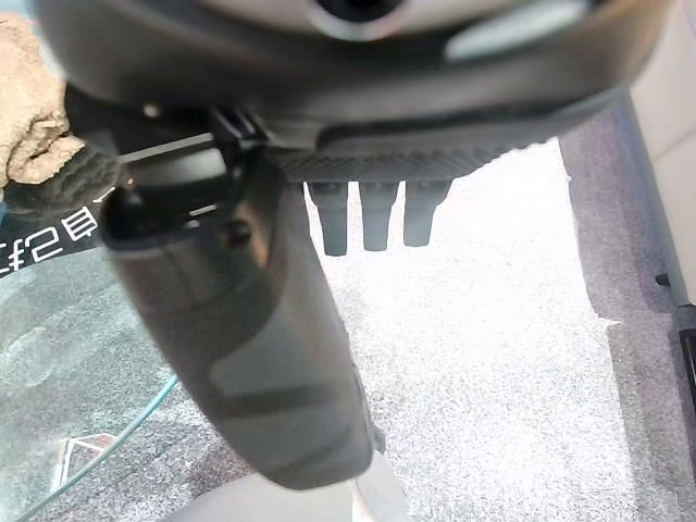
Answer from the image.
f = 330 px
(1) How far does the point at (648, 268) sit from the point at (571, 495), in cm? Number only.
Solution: 42.6
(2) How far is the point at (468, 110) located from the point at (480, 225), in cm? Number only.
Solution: 61.6
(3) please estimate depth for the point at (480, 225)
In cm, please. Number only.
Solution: 61.7
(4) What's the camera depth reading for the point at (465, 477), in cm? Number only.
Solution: 49.1
